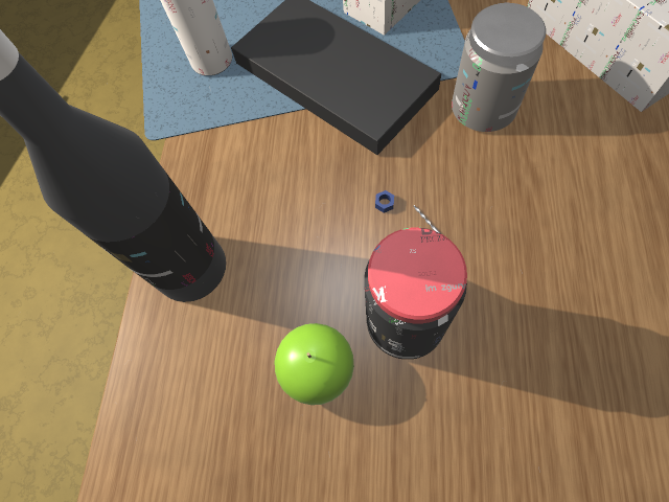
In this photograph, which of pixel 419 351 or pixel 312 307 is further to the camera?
pixel 312 307

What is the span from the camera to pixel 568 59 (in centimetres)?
56.7

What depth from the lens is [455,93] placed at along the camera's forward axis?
1.718 ft

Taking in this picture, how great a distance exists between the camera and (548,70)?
563 mm

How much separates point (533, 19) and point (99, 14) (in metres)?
1.596

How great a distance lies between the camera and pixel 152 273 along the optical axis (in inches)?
16.06

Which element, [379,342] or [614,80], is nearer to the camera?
[379,342]

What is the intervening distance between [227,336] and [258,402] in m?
0.071

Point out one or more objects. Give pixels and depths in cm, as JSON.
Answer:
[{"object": "jar", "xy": [413, 291], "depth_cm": 32.6}, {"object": "nut", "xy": [387, 197], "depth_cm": 50.8}, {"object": "box", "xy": [338, 71], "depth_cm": 55.0}]

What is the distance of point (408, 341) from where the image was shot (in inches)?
14.58

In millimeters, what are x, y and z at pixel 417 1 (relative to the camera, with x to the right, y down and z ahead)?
(107, -321, 615)

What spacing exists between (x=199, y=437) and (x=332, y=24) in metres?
0.482

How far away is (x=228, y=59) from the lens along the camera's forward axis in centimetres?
59.0

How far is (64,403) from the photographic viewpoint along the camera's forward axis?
3.575 feet

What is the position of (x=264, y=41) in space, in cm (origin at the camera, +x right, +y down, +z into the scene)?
(-8.4, -25.3, 57.7)

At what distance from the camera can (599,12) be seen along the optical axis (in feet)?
1.662

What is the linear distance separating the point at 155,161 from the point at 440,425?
0.321m

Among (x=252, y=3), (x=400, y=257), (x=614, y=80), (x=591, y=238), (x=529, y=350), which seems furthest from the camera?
(x=252, y=3)
